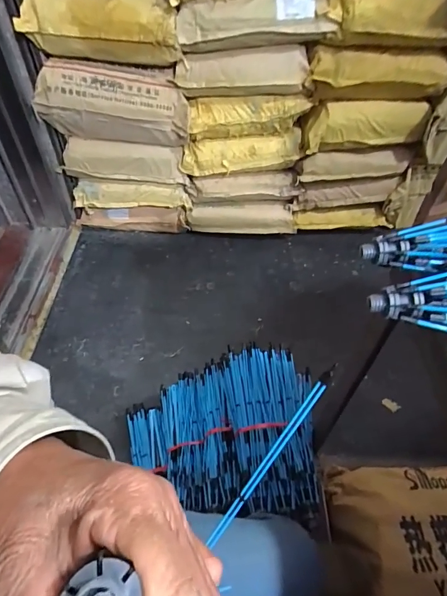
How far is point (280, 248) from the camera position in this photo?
4.711 ft

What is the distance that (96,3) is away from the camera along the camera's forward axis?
3.142 feet

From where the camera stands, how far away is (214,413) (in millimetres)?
761

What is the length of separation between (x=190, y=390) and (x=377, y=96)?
3.360ft

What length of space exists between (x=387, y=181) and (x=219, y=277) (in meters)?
0.674

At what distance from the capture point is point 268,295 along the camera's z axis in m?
1.308

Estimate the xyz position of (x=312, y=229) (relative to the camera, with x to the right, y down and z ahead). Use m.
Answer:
(0.340, -0.261, 1.441)

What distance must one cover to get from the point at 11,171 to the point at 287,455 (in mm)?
1272

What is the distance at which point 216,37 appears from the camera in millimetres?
1023

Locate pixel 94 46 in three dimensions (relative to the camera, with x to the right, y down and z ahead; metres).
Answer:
(-0.354, -0.690, 1.028)

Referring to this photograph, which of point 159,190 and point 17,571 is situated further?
point 159,190

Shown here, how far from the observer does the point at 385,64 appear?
107.2cm

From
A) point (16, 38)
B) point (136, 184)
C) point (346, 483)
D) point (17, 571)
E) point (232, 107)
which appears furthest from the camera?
point (136, 184)

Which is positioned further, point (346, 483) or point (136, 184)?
point (136, 184)

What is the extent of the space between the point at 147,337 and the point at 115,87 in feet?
2.476

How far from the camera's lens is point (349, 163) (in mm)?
1273

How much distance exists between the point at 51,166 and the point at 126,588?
1.392 meters

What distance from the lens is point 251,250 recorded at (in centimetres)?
143.2

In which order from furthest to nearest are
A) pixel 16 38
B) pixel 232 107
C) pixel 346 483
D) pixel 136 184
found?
pixel 136 184 → pixel 232 107 → pixel 16 38 → pixel 346 483

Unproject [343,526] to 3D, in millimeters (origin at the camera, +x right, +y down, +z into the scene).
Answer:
(232, 441, 731)

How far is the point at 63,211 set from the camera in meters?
1.402

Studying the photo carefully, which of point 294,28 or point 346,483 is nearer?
point 346,483

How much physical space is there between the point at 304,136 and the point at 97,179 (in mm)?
713
